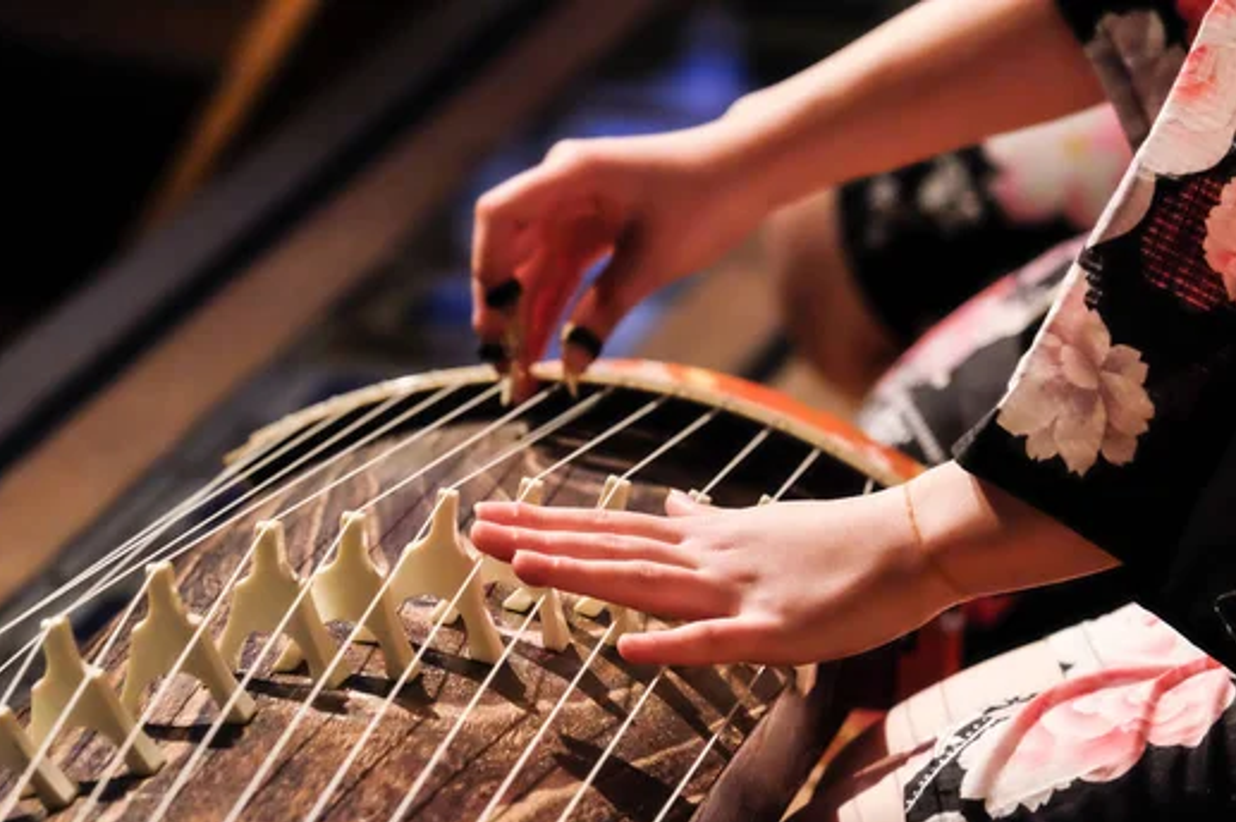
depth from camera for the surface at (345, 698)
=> That's 913 mm.
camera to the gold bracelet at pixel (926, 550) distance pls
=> It's 876 mm away.
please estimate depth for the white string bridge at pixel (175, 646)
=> Approximately 914 mm.
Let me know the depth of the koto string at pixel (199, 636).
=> 902 mm.
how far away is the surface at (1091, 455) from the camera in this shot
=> About 848 mm.
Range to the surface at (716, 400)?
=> I'd estimate 1121 mm.
